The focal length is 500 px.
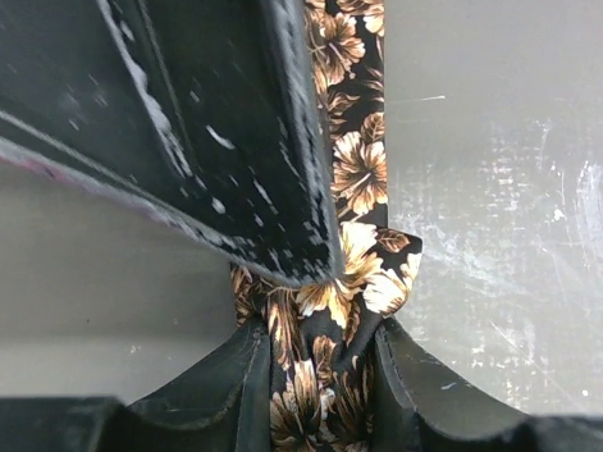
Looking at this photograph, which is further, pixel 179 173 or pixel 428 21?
pixel 428 21

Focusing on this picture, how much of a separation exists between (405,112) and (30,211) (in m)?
0.127

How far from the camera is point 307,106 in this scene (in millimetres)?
83

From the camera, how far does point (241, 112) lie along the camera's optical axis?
0.082 meters

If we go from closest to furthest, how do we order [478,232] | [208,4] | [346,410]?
1. [208,4]
2. [346,410]
3. [478,232]

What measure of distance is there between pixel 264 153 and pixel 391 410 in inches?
1.88

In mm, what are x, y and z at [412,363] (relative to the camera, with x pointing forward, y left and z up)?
(94, -21, -26)

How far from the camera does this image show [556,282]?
0.150m

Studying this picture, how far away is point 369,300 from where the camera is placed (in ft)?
0.373

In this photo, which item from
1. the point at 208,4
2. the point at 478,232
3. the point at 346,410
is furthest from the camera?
the point at 478,232

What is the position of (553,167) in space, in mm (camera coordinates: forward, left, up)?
(156, -80, 19)

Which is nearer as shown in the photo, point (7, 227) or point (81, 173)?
point (81, 173)

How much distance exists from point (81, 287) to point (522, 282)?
139 mm

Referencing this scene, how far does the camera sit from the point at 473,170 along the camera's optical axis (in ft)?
0.518

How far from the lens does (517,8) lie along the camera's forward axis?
16.7 cm

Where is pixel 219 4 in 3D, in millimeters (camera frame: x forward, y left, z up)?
(74, 12, 32)

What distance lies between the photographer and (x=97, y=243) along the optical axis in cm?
16.3

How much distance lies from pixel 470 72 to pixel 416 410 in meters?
0.128

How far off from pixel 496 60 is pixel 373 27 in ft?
0.158

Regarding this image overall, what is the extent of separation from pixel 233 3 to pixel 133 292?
0.109 m

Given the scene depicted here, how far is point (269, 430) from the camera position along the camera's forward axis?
10.6 centimetres

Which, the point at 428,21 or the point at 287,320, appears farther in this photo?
the point at 428,21

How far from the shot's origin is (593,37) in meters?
0.163
